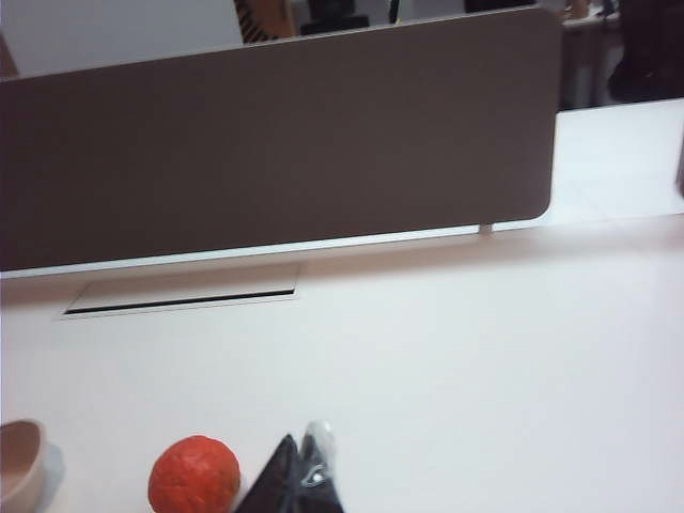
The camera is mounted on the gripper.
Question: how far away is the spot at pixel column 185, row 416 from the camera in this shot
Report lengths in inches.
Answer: 21.6 inches.

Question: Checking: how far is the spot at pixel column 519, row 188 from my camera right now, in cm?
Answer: 78.9 centimetres.

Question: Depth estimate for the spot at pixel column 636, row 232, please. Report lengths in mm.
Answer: 785 millimetres.

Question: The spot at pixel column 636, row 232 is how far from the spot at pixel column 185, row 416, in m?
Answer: 0.721 metres.

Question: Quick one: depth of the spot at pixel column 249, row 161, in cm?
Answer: 76.8 centimetres.

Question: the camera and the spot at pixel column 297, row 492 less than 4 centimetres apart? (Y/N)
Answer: N.

